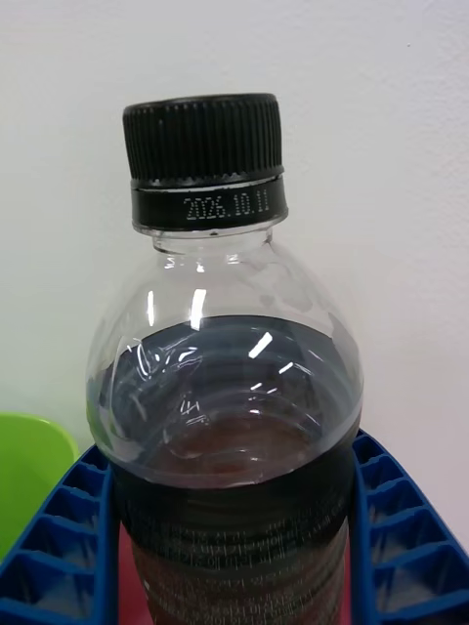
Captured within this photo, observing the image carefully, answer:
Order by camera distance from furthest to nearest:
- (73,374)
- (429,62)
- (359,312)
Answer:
(73,374) → (359,312) → (429,62)

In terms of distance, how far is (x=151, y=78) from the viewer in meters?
0.27

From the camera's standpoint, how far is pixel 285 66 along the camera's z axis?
25.6cm

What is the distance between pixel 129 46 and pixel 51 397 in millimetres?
323

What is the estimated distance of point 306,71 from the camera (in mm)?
255

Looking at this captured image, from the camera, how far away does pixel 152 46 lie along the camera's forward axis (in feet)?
0.87

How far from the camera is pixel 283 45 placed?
0.825 feet

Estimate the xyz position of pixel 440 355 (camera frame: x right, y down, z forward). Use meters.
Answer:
(0.163, 0.032, 0.297)

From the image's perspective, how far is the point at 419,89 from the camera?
0.24m

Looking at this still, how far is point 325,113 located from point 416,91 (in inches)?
2.26

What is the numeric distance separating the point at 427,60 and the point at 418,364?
211mm

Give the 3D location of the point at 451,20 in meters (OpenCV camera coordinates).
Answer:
(0.135, -0.180, 0.232)

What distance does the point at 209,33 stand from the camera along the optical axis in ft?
0.84

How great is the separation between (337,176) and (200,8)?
144mm

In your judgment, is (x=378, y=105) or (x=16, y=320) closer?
(x=378, y=105)

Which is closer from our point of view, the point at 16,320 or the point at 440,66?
the point at 440,66

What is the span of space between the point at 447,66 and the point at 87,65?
0.25 meters

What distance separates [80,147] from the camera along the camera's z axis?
302mm

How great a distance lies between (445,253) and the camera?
0.27 metres

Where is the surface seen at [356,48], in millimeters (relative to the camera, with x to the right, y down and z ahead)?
(81, -172, 244)

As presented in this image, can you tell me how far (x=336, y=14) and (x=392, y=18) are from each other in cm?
3.4

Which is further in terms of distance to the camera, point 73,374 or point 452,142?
point 73,374

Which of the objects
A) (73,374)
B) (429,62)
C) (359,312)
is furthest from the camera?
(73,374)
